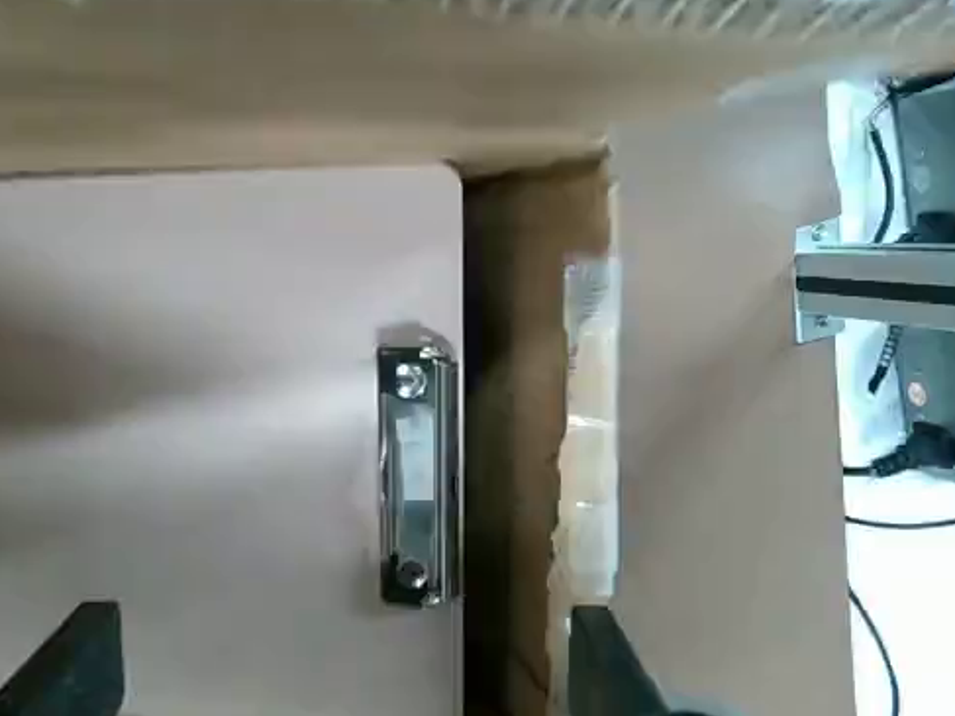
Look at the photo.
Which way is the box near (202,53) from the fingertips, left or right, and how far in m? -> It's 0.020 m left.
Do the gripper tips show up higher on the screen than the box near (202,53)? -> No.
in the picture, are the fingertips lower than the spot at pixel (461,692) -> No.
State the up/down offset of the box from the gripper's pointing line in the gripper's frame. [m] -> Target offset 0.103 m up.
